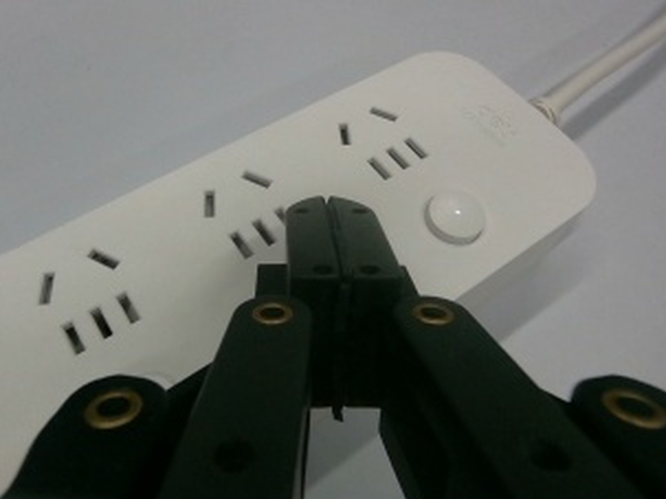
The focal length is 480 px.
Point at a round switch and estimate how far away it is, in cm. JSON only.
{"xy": [456, 216], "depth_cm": 11.9}
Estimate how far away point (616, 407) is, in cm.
6.1
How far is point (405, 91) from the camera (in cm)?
14.3
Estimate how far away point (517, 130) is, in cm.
13.7
